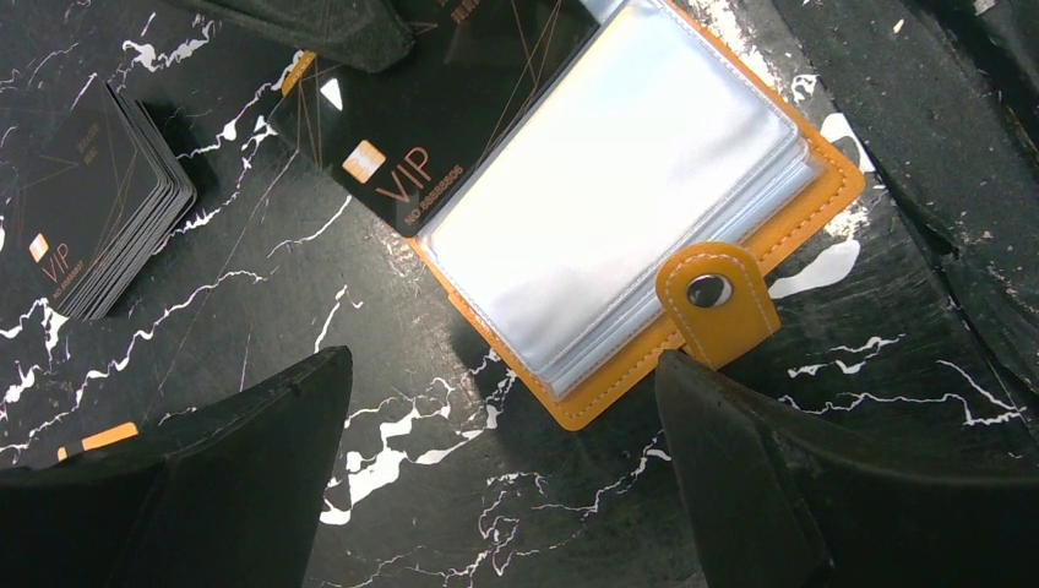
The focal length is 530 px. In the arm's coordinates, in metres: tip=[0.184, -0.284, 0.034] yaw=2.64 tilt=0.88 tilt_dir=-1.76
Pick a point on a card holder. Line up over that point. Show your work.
Card holder: pixel (662, 174)
Going straight down, the gripper lands at: (513, 356)
Gap right in the picture ≈ 0.043 m
Gap up in the picture ≈ 0.051 m
Picture right, in the arm's axes = (cos(yaw), sin(yaw)) = (cos(2.64), sin(2.64)) = (-0.877, 0.481)
Picture up, in the arm's axes = (-sin(yaw), cos(yaw)) = (-0.481, -0.877)
Move = gap right · picture right + gap up · picture up = 0.043 · (-0.877, 0.481) + 0.051 · (-0.481, -0.877) = (-0.062, -0.024) m
Target = tip + move = (0.184, -0.284) + (-0.062, -0.024) = (0.122, -0.308) m
Length of the move = √((-0.062)² + (-0.024)²) = 0.066 m
Already lined up (within 0.02 m)? 0.066 ≥ 0.02, so no
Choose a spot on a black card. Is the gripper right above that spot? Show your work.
Black card: pixel (398, 129)
Going straight down, the gripper lands at: (513, 356)
Gap right in the picture ≈ -0.030 m
Gap up in the picture ≈ 0.067 m
Picture right, in the arm's axes = (cos(yaw), sin(yaw)) = (cos(2.64), sin(2.64)) = (-0.877, 0.481)
Picture up, in the arm's axes = (-sin(yaw), cos(yaw)) = (-0.481, -0.877)
Move = gap right · picture right + gap up · picture up = -0.030 · (-0.877, 0.481) + 0.067 · (-0.481, -0.877) = (-0.006, -0.073) m
Target = tip + move = (0.184, -0.284) + (-0.006, -0.073) = (0.178, -0.357) m
Length of the move = √((-0.006)² + (-0.073)²) = 0.073 m
Lined up (within 0.02 m)? 0.073 ≥ 0.02, so no
